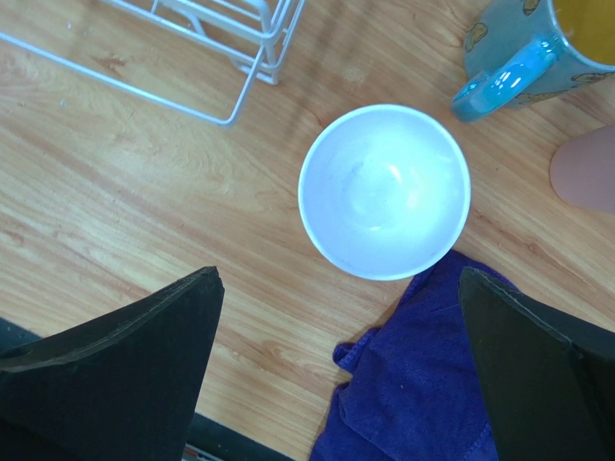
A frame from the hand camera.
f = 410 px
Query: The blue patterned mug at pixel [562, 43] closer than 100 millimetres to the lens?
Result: nope
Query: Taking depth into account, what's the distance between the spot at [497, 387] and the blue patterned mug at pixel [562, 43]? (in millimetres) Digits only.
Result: 197
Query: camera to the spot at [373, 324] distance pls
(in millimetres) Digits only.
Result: 340
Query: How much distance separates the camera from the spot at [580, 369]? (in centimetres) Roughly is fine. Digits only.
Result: 7
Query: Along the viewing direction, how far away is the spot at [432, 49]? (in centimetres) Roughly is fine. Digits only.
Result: 32
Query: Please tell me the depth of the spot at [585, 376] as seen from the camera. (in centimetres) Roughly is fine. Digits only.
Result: 7
